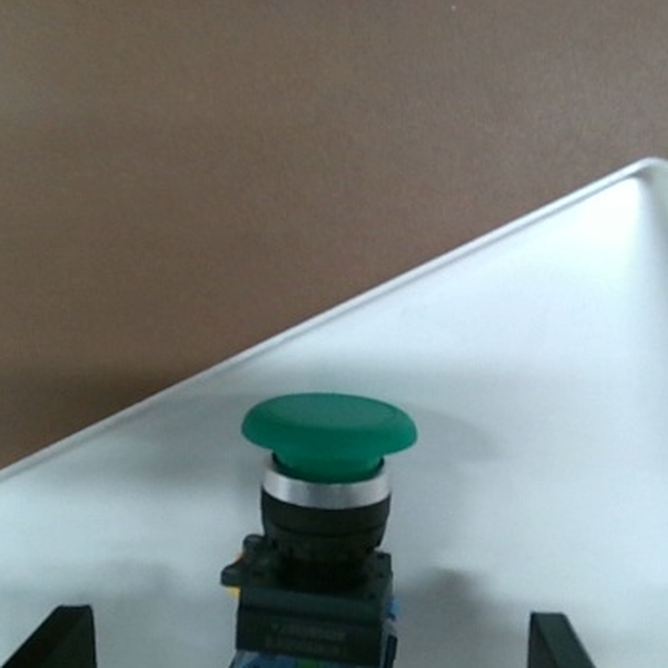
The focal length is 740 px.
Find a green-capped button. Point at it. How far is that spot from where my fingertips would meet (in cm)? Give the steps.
Where the fingertips would meet: pixel (318, 628), depth ≈ 16.4 cm
Green-capped button: pixel (321, 434), depth ≈ 19.3 cm
Ahead = object depth − fingertip depth = 19.3 − 16.4 = 2.9 cm
Right of the fingertips ≈ -0.1 cm
Down from the fingertips ≈ -4.0 cm
Straight-line distance = √(ahead² + right² + down²) = √(2.9² + (-0.1)² + (-4.0)²) = 4.9 cm
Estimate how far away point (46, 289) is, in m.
0.27
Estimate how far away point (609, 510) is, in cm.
25.8
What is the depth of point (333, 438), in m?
0.19
